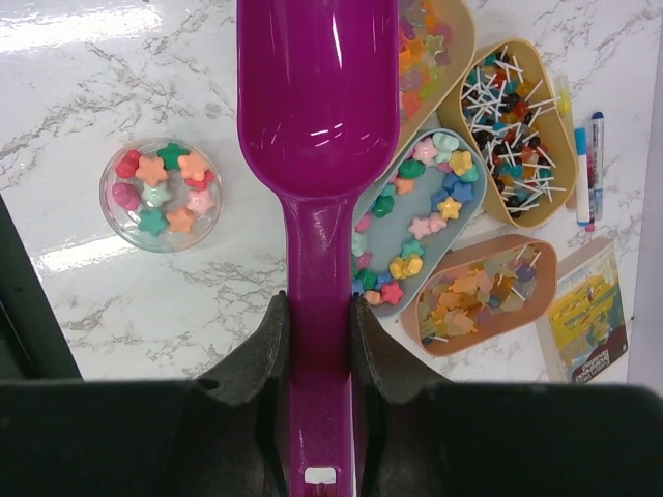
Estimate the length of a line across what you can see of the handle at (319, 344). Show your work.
True span: about 9.0 cm
Edges: (319, 200), (319, 467)
Span in pixels = 467 - 200 = 267 px
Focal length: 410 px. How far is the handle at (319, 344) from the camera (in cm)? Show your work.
Distance = focal length * true span / span in pixels = 410 * 9.0 / 267 = 13.8 cm
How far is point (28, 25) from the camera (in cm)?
28.3
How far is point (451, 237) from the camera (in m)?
0.407
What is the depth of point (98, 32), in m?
0.297
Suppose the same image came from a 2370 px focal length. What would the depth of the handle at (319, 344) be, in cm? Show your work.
Distance = focal length * true span / span in pixels = 2370 * 9.0 / 267 = 79.9 cm
